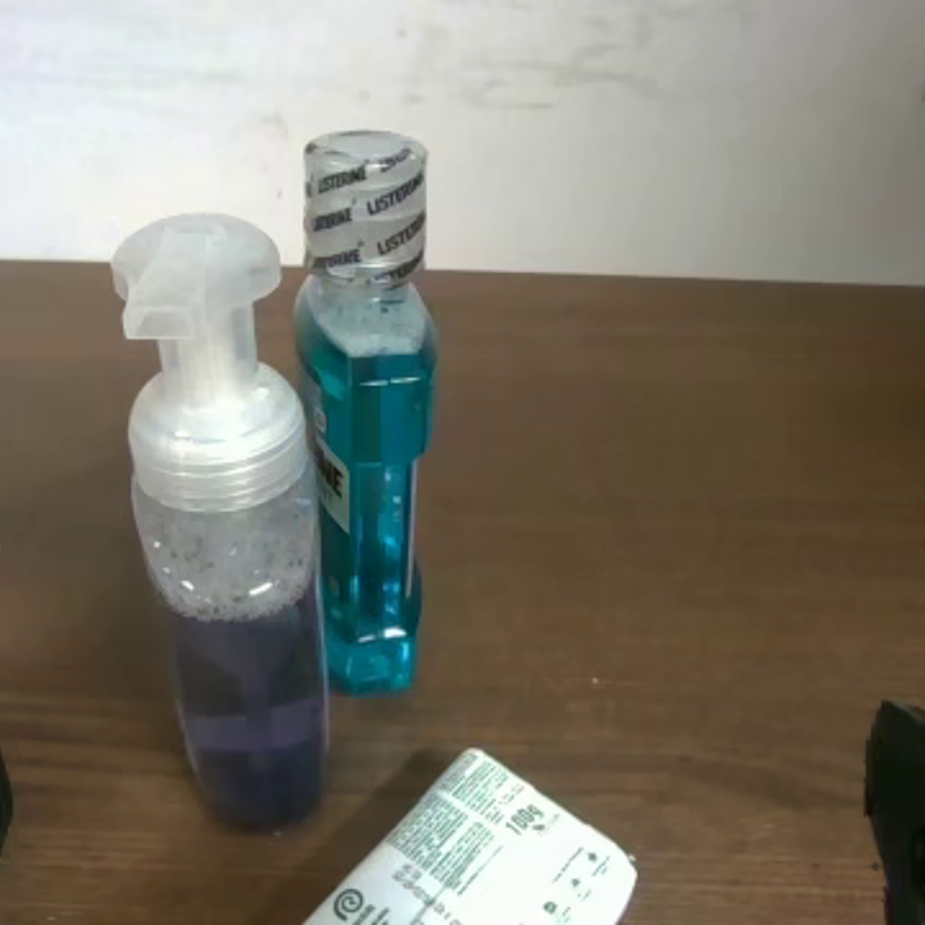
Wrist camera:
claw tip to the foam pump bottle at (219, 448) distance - 102 mm
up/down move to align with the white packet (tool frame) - down by 105 mm
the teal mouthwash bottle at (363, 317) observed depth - 214 mm
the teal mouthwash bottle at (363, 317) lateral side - left
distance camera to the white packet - 207 mm
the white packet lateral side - right
